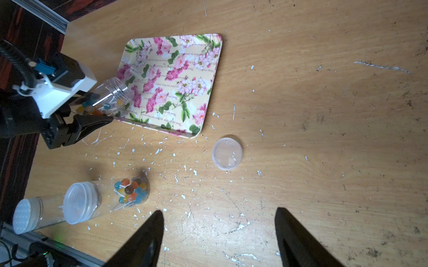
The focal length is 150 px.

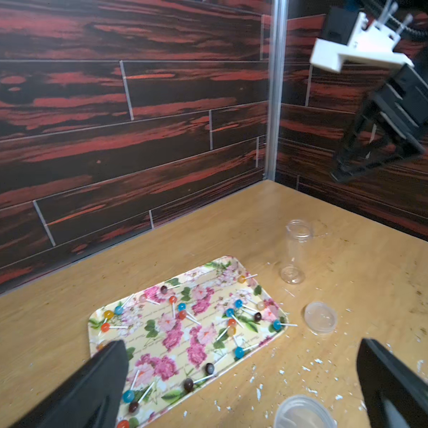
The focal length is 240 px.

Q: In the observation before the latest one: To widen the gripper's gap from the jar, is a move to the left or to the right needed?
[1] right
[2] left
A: 1
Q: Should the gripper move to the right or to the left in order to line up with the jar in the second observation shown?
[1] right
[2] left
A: 1
